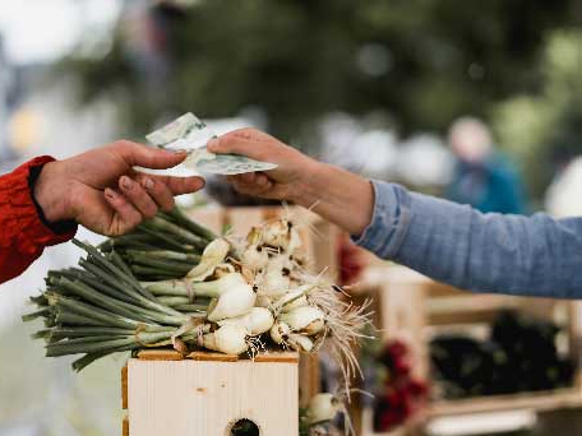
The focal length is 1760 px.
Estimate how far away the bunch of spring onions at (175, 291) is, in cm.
188.1
